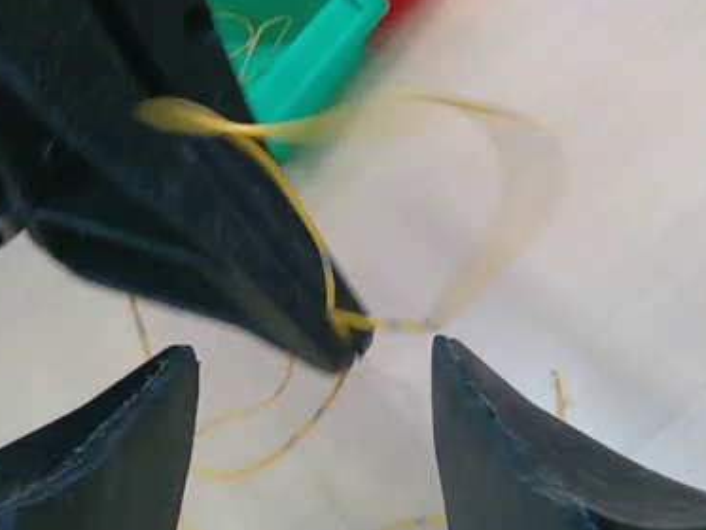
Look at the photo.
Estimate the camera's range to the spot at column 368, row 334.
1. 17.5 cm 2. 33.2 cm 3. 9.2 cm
1. 17.5 cm
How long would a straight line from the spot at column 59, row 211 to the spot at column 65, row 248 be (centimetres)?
1.7 cm.
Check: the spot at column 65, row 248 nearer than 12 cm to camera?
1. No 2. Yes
1. No
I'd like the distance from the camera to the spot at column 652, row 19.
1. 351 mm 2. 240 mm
1. 351 mm
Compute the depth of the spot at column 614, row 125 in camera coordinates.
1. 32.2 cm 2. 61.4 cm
1. 32.2 cm
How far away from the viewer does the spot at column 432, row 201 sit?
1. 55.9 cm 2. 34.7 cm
2. 34.7 cm
